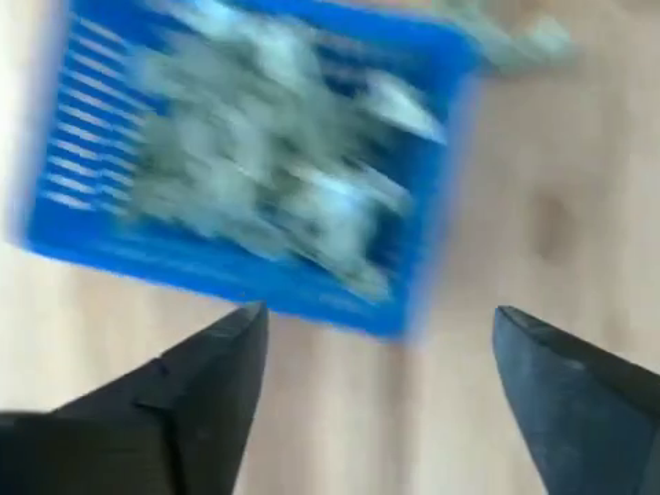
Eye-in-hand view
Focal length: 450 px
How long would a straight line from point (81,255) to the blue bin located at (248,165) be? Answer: It comes to 72 mm.
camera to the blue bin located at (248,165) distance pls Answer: Close to 187 mm.
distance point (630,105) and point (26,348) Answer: It's about 321 mm.
